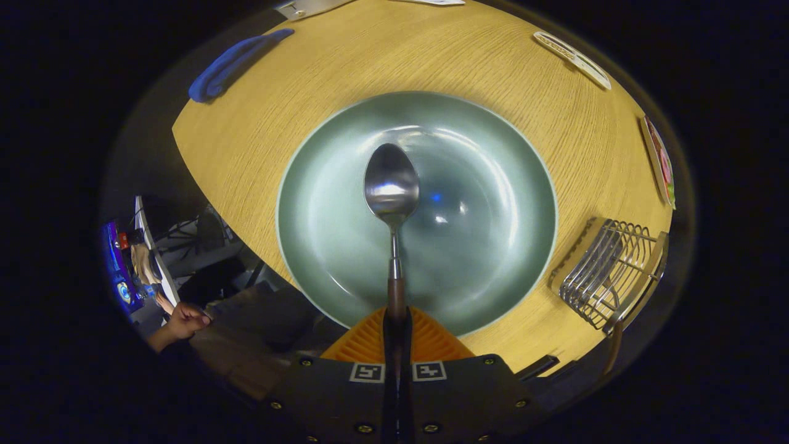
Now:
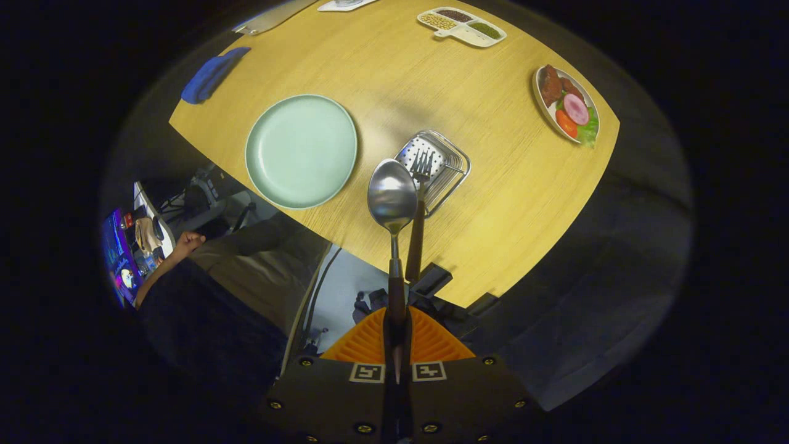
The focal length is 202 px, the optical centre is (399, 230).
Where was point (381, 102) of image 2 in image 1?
[560, 153]
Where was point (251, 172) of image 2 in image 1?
[297, 252]
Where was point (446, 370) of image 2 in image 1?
on the gripper
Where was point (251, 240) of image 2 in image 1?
[281, 320]
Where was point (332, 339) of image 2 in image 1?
hidden
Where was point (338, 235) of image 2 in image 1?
hidden
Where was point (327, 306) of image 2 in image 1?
hidden
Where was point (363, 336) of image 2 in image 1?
on the gripper
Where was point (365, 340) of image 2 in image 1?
on the gripper
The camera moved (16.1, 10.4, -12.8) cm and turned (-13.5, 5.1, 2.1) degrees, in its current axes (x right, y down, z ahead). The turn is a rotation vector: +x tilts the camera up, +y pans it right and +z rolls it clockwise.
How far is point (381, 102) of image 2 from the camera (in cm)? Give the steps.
Same point in image 1: (560, 153)
Lens distortion: too large to triangulate
Depth: about 24.6 cm
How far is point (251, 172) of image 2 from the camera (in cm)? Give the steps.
Same point in image 1: (297, 252)
Lens distortion: too large to triangulate
Depth: about 26.8 cm
